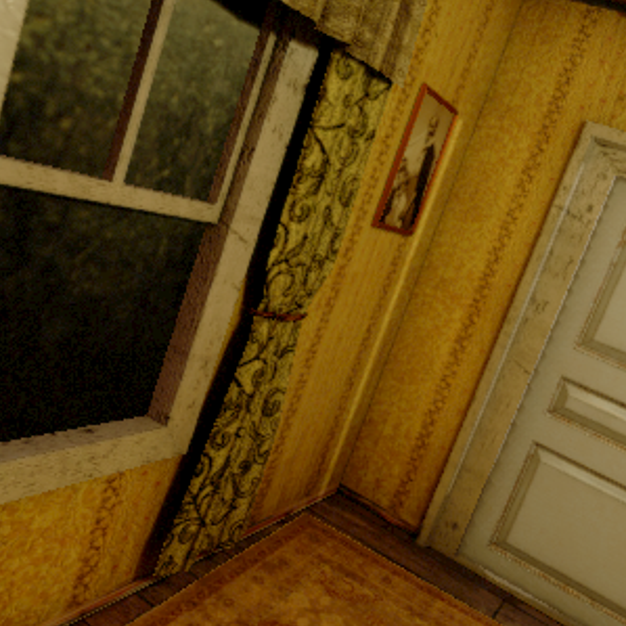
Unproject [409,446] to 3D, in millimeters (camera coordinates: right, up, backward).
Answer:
(554, -745, -3638)

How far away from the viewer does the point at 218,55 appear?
2018mm

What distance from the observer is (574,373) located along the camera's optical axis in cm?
321

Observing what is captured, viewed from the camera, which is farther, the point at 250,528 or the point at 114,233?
the point at 250,528

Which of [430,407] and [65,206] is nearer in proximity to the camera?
[65,206]

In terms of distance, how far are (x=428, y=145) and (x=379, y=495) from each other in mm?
1925

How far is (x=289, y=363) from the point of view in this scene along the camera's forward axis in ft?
8.58

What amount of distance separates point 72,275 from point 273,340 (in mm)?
759

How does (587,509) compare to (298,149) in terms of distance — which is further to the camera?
(587,509)

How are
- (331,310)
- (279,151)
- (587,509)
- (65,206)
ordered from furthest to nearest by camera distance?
(587,509) > (331,310) > (279,151) > (65,206)

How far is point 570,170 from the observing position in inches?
123

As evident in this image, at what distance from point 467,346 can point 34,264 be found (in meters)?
2.26

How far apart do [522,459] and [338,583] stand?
3.72ft

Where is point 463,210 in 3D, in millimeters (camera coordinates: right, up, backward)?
(817, 538, -3475)

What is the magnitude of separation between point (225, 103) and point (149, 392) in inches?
38.6

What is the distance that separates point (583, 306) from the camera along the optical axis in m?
3.19

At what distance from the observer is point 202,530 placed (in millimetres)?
2539

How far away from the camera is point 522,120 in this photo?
331 centimetres

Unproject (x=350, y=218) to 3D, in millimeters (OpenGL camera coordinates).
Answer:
(177, 386, -2790)

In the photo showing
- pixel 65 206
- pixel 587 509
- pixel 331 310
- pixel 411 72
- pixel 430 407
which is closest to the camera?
pixel 65 206

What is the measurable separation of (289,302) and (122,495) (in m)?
0.86

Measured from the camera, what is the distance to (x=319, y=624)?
2.67 metres

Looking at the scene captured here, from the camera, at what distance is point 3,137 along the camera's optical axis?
1.62 metres
